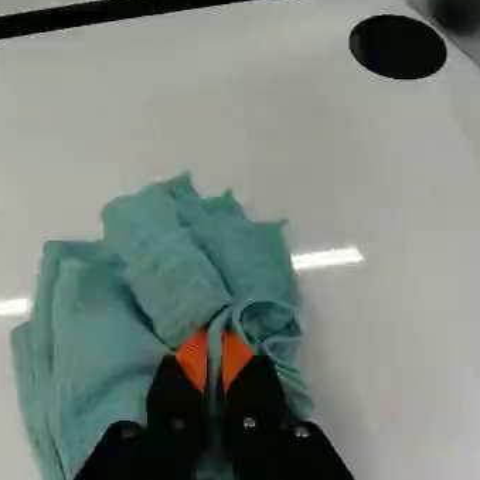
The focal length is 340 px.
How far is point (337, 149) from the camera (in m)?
0.28
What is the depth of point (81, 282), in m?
0.20
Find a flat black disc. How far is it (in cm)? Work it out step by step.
Position in the image: (397, 44)
Edge pixels: (348, 41), (447, 52)
Apparent span = sqrt((447 - 348)^2 + (52 - 41)^2) = 100 px
Actual span ≈ 9.2 cm
Distance = focal length * actual span / apparent span = 340 * 9.2 / 100 = 31.3 cm
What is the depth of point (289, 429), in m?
0.12
